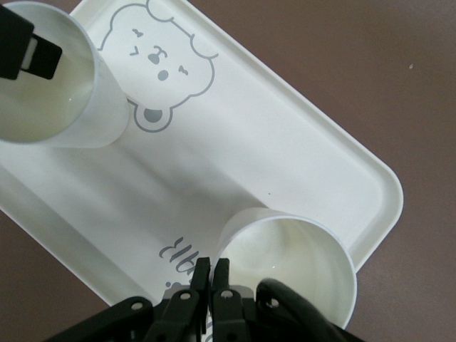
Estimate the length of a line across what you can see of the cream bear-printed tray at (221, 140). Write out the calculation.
Real size ≈ 22.6 cm
Edge pixels: (94, 289), (271, 72)
Size in the image = √((271 − 94)² + (289 − 72)²) = 280 px
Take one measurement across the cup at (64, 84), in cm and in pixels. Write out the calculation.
Real size ≈ 7.0 cm
Edge pixels: (61, 146), (69, 15)
Size in the image = √((69 − 61)² + (146 − 15)²) = 131 px
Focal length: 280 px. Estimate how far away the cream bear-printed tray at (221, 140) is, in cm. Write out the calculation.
Depth = focal length × real size / size in the image = 280 × 22.6 / 280 = 22.6 cm
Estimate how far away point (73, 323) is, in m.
0.216
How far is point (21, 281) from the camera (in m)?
0.218
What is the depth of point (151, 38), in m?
0.234
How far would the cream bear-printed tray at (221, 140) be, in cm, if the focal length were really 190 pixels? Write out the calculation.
Depth = focal length × real size / size in the image = 190 × 22.6 / 280 = 15.3 cm
